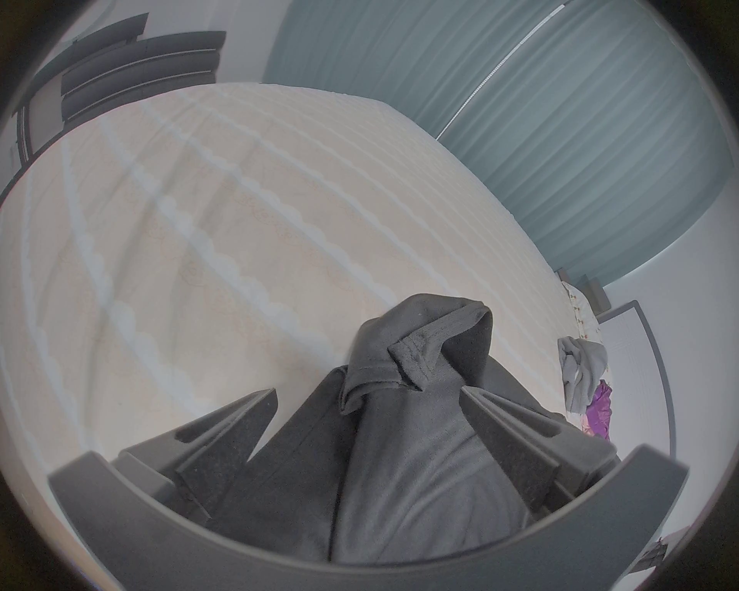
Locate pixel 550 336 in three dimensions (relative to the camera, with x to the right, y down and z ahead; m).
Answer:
(0.466, 0.104, 0.396)

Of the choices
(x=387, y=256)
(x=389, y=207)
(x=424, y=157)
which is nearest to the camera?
(x=387, y=256)

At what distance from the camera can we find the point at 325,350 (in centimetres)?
13.2

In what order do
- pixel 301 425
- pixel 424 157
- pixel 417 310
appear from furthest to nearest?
1. pixel 424 157
2. pixel 417 310
3. pixel 301 425

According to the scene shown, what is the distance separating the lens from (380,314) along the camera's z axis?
0.552ft

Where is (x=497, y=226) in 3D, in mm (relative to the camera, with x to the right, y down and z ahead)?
(399, -216, 534)

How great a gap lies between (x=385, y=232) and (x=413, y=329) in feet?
0.41

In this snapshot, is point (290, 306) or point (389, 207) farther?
point (389, 207)

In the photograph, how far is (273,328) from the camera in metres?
0.12

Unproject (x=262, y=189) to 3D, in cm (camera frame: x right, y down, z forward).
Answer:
(-10.2, -10.1, 16.3)

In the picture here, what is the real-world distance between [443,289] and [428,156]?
51.7cm

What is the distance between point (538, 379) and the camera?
27.2cm

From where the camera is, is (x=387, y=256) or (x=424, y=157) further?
(x=424, y=157)

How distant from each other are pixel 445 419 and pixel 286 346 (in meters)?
0.14

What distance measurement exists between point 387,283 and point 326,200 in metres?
0.11

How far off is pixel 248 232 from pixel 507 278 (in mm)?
447

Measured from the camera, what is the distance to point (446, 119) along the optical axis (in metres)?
0.91

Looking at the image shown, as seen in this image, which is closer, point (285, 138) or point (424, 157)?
point (285, 138)

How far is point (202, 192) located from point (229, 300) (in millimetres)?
110

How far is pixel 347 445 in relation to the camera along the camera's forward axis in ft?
0.35

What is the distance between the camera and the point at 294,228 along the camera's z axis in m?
0.16

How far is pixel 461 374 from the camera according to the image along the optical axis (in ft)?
0.57

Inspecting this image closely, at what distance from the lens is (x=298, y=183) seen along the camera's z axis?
189 millimetres
